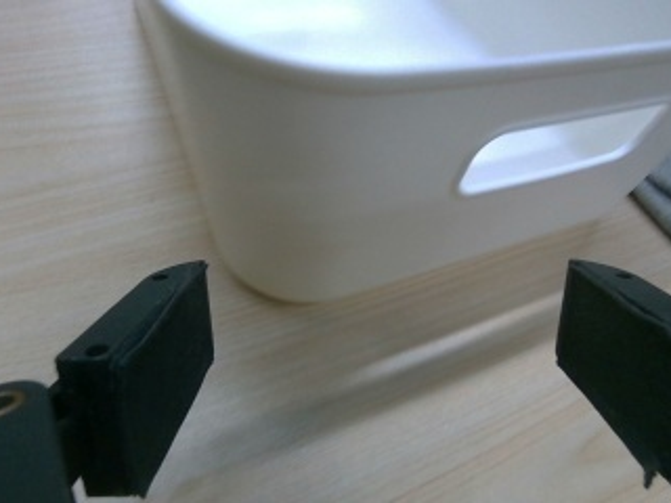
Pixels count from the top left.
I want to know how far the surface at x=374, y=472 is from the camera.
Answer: The surface at x=374, y=472 has a depth from the camera of 0.127 m.
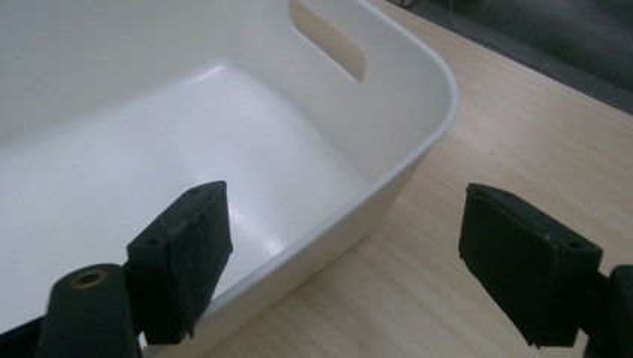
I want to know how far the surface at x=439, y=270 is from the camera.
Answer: The surface at x=439, y=270 has a depth from the camera of 0.178 m.
